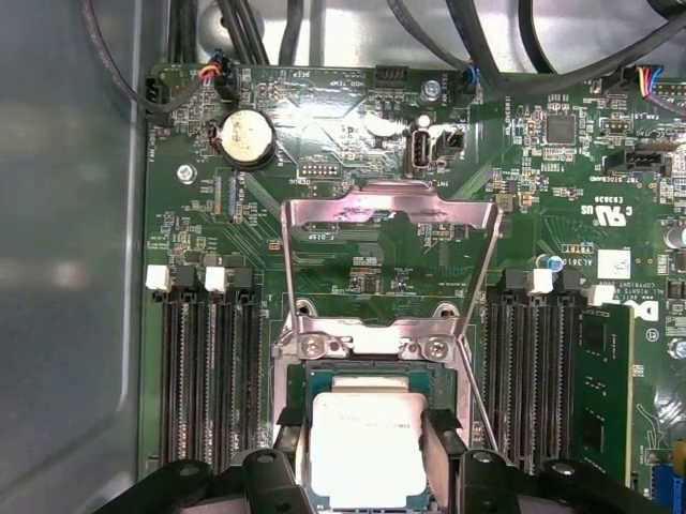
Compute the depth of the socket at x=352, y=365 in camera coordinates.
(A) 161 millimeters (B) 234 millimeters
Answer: A
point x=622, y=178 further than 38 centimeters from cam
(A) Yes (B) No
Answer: B
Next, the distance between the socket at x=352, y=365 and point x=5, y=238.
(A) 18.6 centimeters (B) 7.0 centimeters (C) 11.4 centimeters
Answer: C
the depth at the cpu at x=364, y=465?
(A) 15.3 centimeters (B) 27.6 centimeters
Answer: A
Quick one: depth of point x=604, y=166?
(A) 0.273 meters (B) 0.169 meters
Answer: B
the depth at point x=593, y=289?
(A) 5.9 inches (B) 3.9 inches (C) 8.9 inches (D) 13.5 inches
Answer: A
